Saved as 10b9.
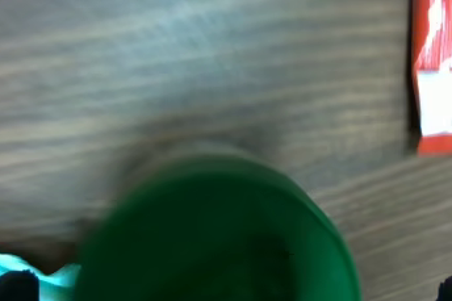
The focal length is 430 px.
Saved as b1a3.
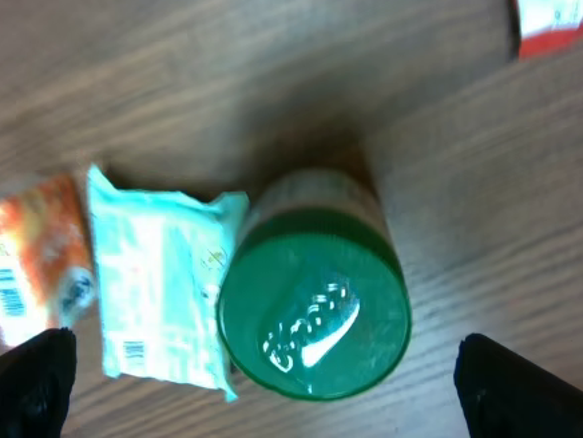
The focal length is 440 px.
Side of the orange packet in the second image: left.
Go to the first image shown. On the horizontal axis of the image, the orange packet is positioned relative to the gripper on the right.
